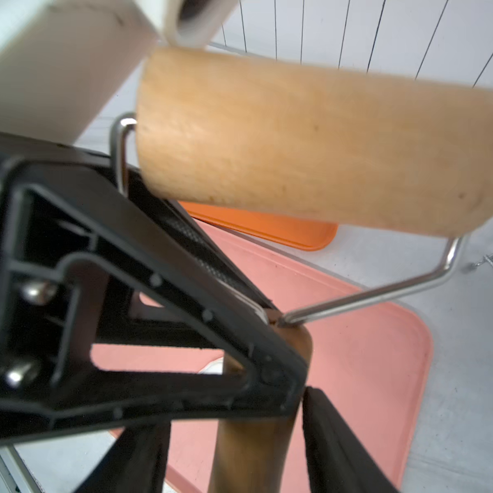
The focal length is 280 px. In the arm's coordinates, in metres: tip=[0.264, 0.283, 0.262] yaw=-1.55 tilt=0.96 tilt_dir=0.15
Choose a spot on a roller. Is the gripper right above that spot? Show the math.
Roller: at (259, 134)
Spot straight below the gripper: (277, 403)
Error right in the image ≈ 0.016 m (as if seen from straight overhead; perspective puts the point's pixel left of the landing spot)
Error up in the image ≈ 0.047 m
Image right, in the arm's axes = (cos(yaw), sin(yaw)) = (cos(-1.55), sin(-1.55)) = (0.021, -1.000)
Image up, in the arm's axes = (-sin(yaw), cos(yaw)) = (1.000, 0.021)
Move = error right × image right + error up × image up = 0.016 × (0.021, -1.000) + 0.047 × (1.000, 0.021) = (0.047, -0.015) m
Goal = tip + move = (0.264, 0.283) + (0.047, -0.015) = (0.311, 0.268) m
Length of the move = √(0.047² + (-0.015)²) = 0.049 m
Lined up (within 0.02 m)? 0.049 ≥ 0.02, so no
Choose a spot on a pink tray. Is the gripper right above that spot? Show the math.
Pink tray: at (372, 344)
Spot straight below the gripper: (277, 403)
Error right in the image ≈ 0.111 m
Error up in the image ≈ 0.056 m
Image right, in the arm's axes = (cos(yaw), sin(yaw)) = (cos(-1.55), sin(-1.55)) = (0.021, -1.000)
Image up, in the arm's axes = (-sin(yaw), cos(yaw)) = (1.000, 0.021)
Move = error right × image right + error up × image up = 0.111 × (0.021, -1.000) + 0.056 × (1.000, 0.021) = (0.058, -0.110) m
Goal = tip + move = (0.264, 0.283) + (0.058, -0.110) = (0.322, 0.173) m
Length of the move = √(0.058² + (-0.110)²) = 0.124 m
Lined up (within 0.02 m)? 0.124 ≥ 0.02, so no
